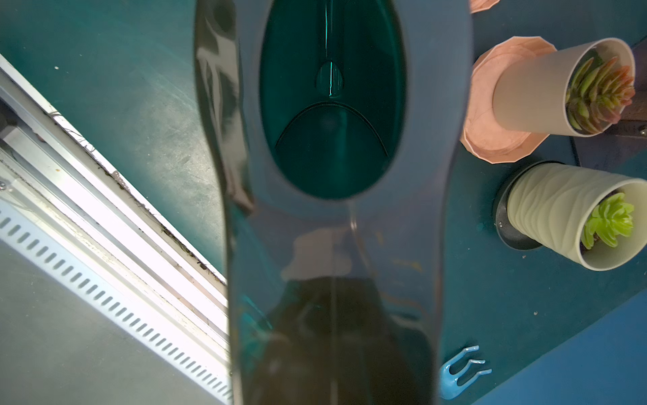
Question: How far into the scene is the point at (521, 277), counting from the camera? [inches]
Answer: 15.5 in

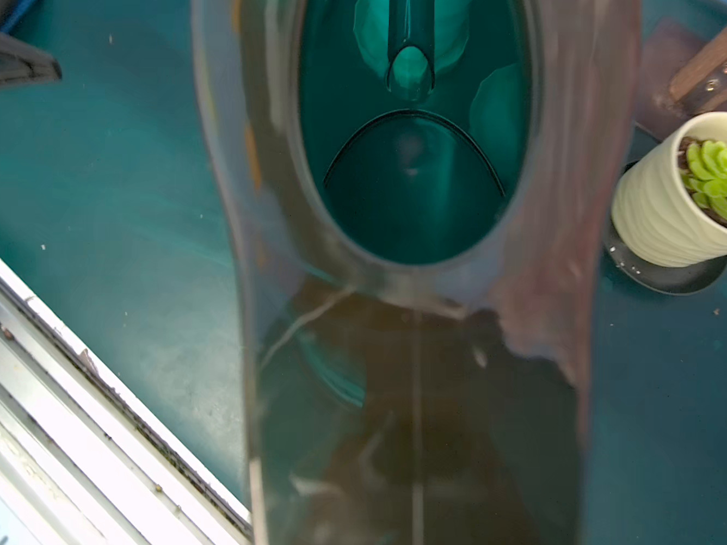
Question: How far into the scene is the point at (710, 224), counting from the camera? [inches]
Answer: 9.6 in

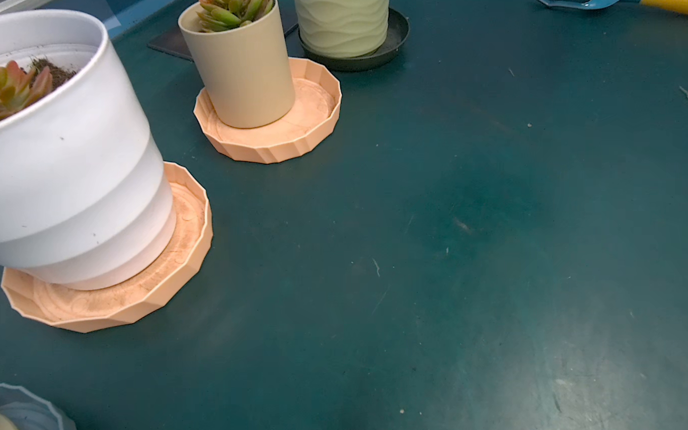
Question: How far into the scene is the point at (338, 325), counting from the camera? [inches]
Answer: 8.6 in

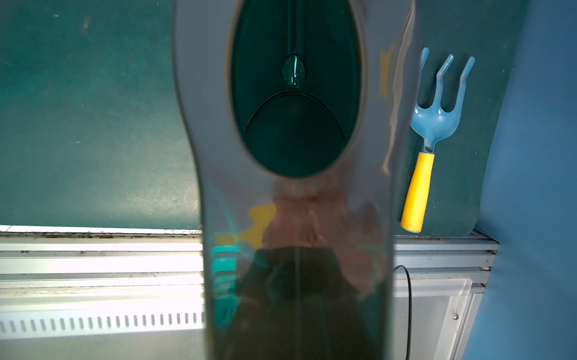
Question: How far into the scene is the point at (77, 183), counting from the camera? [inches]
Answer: 9.5 in

